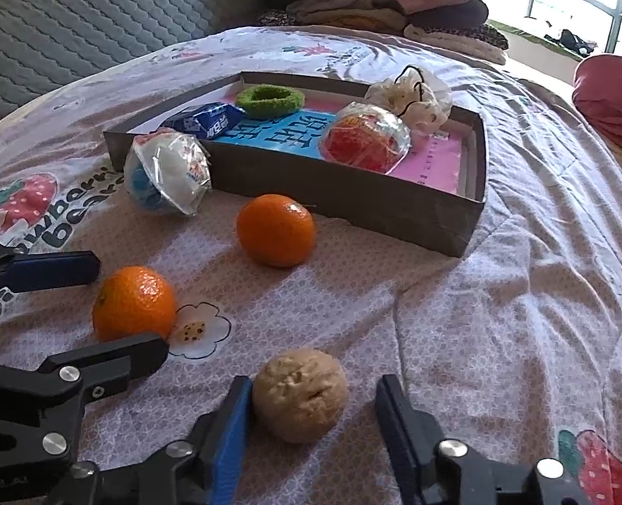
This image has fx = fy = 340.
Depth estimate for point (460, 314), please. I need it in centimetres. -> I'd estimate 14.8 cm.
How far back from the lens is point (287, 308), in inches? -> I'd estimate 5.9 in.
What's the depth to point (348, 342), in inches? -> It's about 5.4 in away.
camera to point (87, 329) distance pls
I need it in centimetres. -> Close to 13.9 cm.
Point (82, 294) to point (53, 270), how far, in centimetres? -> Straight line: 2.4 cm.
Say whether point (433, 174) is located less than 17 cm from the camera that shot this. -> no
